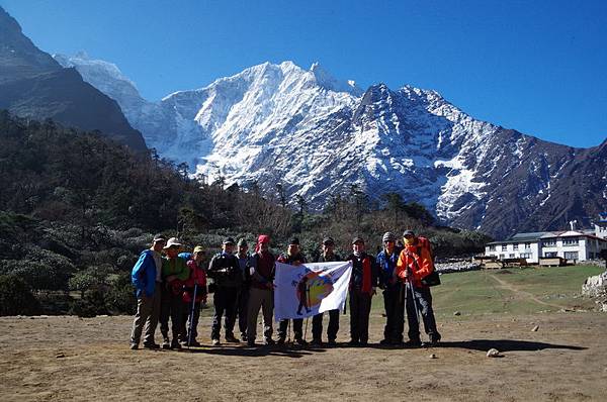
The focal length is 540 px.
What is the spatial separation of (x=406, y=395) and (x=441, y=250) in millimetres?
69257

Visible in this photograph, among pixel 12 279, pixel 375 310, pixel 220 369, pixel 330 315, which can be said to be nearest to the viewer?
pixel 220 369

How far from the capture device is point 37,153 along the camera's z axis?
79.9 meters

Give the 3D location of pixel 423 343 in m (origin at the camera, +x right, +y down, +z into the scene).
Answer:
(1.86, 2.22, 8.35)

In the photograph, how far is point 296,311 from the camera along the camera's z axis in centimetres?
935

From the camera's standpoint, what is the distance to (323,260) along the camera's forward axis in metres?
9.84

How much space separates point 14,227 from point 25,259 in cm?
757

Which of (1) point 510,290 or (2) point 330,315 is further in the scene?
(1) point 510,290

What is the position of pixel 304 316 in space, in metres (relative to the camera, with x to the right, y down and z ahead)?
(0.01, 2.02, 9.38)

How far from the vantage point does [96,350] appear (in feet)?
26.4

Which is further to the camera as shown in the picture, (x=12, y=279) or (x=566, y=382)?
(x=12, y=279)

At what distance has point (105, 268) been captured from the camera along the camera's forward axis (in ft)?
124

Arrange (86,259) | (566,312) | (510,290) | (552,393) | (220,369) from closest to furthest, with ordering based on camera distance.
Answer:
(552,393)
(220,369)
(566,312)
(510,290)
(86,259)

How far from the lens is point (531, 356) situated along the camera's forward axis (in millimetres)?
7406

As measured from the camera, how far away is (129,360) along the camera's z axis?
7.17m

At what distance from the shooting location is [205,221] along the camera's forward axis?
7256 centimetres

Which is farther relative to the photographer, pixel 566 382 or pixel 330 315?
pixel 330 315

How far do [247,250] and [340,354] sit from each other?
3.05 meters

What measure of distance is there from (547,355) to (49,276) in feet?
96.3

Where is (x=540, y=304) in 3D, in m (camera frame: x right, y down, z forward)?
(8.55, 3.74, 19.42)

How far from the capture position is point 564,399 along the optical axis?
5191 millimetres

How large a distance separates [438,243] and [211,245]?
108 ft

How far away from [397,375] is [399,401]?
1124 millimetres
